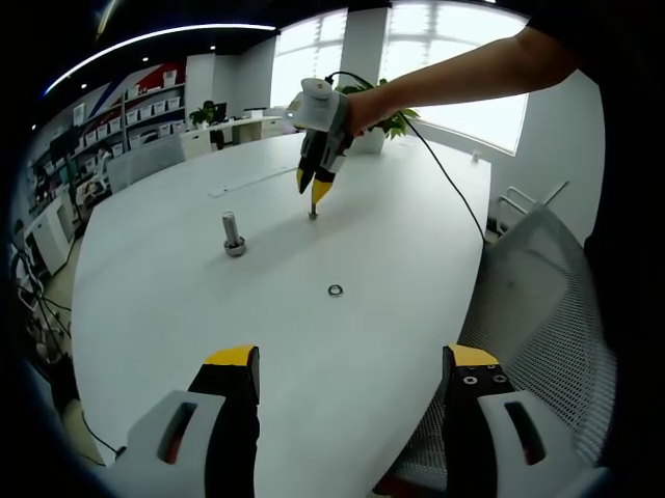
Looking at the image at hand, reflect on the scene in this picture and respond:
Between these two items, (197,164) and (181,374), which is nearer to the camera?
(181,374)

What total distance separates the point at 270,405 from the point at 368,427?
0.09 meters

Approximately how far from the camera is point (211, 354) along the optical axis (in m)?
0.18

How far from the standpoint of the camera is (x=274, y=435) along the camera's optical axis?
13.1cm

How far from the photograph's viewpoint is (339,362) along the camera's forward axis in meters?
0.20

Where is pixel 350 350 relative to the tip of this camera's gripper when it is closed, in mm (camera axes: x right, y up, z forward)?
(2, -39, 94)

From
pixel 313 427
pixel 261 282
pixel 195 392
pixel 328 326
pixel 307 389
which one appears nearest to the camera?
pixel 195 392

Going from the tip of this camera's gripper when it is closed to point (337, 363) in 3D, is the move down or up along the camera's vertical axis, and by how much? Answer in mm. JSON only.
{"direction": "down", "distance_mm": 48}

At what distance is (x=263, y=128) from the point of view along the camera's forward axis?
2.58 metres

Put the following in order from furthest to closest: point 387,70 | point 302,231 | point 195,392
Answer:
point 387,70
point 302,231
point 195,392

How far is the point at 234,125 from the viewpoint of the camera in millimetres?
2126

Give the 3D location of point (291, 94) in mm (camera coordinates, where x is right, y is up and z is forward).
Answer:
(-891, 2662, 2889)

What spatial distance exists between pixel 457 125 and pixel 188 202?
2448 mm

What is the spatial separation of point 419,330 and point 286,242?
236mm

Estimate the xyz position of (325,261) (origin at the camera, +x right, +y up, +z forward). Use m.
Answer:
(-0.027, -0.011, 0.314)

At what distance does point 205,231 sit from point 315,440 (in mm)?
375

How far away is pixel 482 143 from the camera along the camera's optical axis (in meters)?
1.72

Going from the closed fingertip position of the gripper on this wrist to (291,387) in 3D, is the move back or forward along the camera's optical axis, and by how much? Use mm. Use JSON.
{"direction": "forward", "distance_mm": 55}

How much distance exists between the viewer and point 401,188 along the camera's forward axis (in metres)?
0.59

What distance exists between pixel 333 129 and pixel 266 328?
0.27 metres

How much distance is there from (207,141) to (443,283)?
266.2cm

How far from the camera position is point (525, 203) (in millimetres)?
1475

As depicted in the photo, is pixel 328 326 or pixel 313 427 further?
pixel 328 326

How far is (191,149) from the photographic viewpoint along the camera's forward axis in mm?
1764

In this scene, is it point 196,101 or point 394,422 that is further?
point 196,101

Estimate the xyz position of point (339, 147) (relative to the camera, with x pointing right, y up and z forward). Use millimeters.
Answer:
(-8, 156, 295)

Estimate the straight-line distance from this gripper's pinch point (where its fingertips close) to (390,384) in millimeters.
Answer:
101
